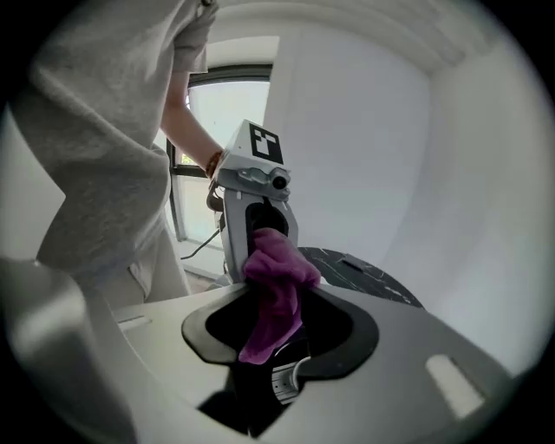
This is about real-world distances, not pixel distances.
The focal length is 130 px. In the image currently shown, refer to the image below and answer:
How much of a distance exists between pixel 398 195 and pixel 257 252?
101.5cm

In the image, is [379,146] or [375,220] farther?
[375,220]

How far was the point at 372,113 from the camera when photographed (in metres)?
0.511

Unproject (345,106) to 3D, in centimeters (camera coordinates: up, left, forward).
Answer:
(59.4, -35.1, 51.6)

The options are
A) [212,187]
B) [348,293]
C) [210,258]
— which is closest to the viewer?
[348,293]

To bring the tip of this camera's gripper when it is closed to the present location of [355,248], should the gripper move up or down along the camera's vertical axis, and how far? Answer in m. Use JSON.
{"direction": "down", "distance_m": 0.162}

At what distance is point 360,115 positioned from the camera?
528 mm

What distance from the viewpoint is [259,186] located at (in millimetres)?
159

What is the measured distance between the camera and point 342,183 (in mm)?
691

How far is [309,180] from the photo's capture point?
699 millimetres

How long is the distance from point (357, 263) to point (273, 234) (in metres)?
0.554

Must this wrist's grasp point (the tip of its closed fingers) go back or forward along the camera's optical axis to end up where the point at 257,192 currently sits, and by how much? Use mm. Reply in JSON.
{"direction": "forward", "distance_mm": 51}

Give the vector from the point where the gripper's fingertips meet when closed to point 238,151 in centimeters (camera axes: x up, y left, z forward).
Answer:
(12.5, 3.6, 2.0)

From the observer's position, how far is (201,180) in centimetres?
109.5

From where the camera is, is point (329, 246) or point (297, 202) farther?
point (329, 246)

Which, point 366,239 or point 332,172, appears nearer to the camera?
point 332,172

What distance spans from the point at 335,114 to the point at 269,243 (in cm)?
76.7

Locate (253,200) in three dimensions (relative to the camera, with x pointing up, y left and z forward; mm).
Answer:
(22, 30, 152)

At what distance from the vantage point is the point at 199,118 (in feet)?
3.015

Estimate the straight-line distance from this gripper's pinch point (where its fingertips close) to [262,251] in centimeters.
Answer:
2.6

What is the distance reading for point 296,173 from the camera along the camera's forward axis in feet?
2.254

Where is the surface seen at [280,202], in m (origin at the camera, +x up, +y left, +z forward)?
(0.023, -0.002, 0.182)

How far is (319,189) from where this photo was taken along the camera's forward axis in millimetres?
715

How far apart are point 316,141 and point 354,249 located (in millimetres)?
764

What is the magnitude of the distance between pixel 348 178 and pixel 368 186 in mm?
150

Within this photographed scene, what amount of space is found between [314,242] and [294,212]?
0.260 m

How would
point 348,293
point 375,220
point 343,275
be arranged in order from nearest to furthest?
point 348,293
point 343,275
point 375,220
